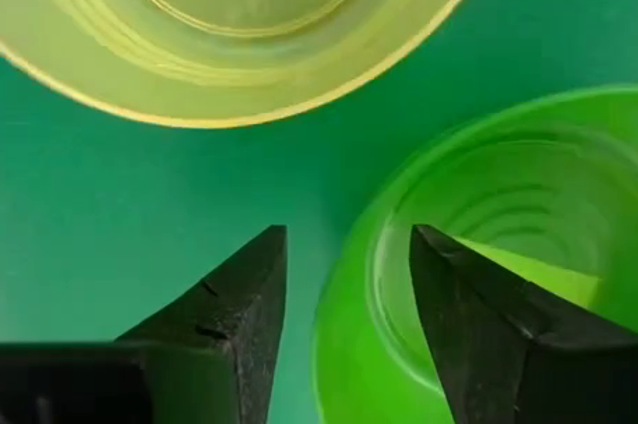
the yellow bowl at [198, 25] left-right offset relative to the gripper = left 4.4 centimetres
the green bowl at [599, 183] lateral side vs the fingertips = right
the yellow bowl at [198, 25] distance from lens = 12.8 centimetres
forward gripper travel left to the green bowl at [599, 183] = 2.3 centimetres
